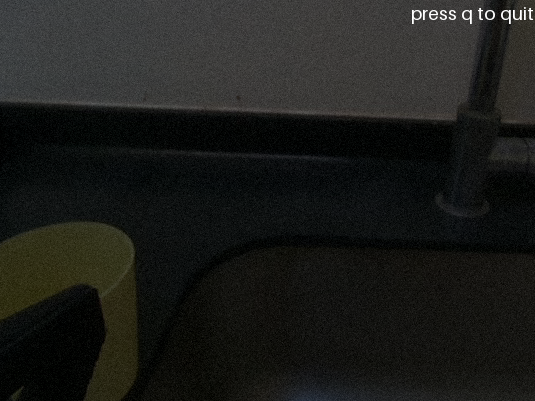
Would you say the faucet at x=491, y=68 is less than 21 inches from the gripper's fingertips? yes
